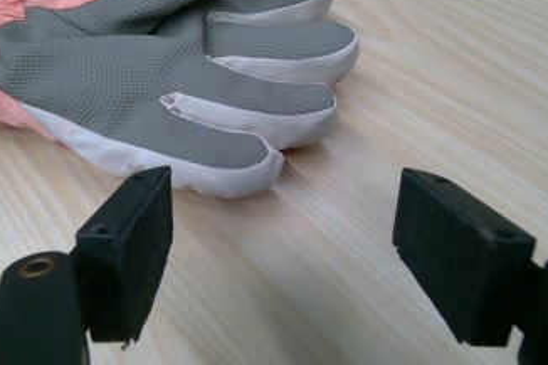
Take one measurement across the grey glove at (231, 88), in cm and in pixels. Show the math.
Physical size: about 12.9 cm
Edges: (32, 119), (346, 71)
Apparent size = sqrt((346 - 32)^2 + (119 - 71)^2) = 318 px
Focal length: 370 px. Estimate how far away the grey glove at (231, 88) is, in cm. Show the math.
Depth = focal length * physical size / apparent size = 370 * 12.9 / 318 = 15.0 cm
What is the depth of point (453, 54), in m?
0.179
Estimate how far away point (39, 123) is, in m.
0.145
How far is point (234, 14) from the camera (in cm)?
16.5
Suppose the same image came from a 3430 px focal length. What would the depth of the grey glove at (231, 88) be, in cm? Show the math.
Depth = focal length * physical size / apparent size = 3430 * 12.9 / 318 = 139.1 cm
